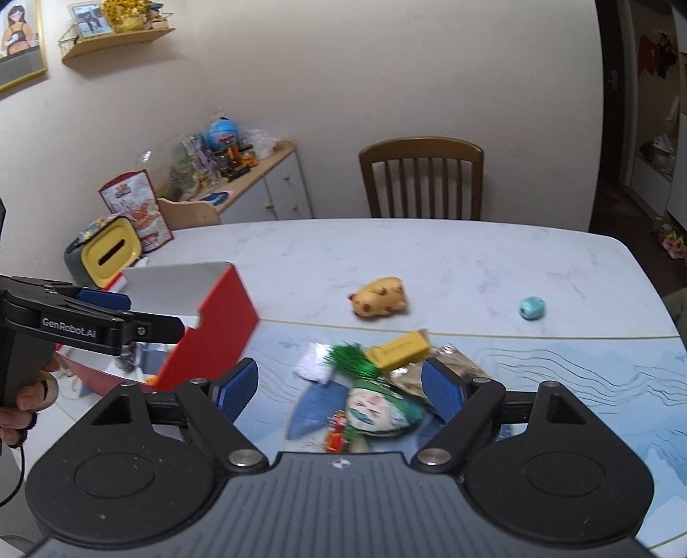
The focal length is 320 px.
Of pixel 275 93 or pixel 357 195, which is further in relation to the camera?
pixel 357 195

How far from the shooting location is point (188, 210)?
0.815 meters

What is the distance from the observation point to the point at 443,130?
1.042 m

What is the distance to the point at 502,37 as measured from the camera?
29.24 inches

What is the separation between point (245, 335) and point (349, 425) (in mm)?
218

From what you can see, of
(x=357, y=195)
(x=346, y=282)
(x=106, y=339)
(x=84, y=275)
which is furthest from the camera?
(x=357, y=195)

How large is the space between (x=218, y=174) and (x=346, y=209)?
1.856ft

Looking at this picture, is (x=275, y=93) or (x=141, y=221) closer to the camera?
(x=141, y=221)

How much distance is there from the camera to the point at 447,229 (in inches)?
22.74

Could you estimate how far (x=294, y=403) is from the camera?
0.357 metres

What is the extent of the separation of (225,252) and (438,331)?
1.607ft

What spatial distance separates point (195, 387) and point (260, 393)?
0.311 m

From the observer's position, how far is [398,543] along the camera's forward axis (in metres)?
0.036

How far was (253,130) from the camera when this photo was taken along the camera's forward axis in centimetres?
116.8

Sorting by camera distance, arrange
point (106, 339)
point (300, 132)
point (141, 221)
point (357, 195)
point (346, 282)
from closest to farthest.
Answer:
point (106, 339) → point (346, 282) → point (141, 221) → point (300, 132) → point (357, 195)

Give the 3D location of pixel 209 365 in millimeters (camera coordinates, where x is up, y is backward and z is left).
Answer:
(-95, -360, 159)

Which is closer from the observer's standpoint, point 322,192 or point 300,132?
point 300,132

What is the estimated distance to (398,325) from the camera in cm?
42.2

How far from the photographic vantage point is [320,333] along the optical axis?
0.438 metres

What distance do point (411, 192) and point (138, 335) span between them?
1136mm

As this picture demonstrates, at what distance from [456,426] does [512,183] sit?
128.0 cm

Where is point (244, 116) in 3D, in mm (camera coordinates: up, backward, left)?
(720, -1185, 407)

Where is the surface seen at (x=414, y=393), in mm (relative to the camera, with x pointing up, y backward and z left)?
(-107, -303, -73)
